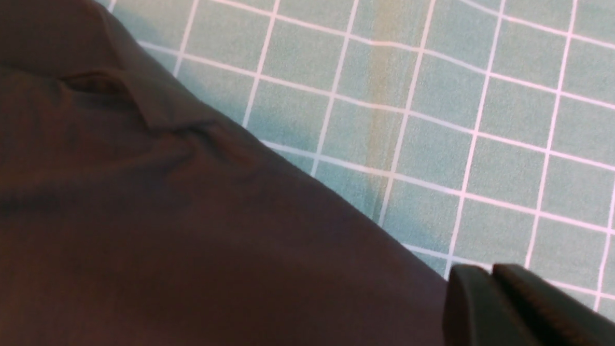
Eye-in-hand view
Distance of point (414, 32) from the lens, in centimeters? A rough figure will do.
31 centimeters.
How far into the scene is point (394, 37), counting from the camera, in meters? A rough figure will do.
About 0.31 meters.
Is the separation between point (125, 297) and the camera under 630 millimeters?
yes
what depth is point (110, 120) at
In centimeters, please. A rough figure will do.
The camera is 27 centimeters from point (110, 120).
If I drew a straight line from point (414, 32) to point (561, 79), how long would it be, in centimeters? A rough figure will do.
Around 10 centimeters, point to point.
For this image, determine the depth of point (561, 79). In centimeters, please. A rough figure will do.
It's about 31 centimeters away.
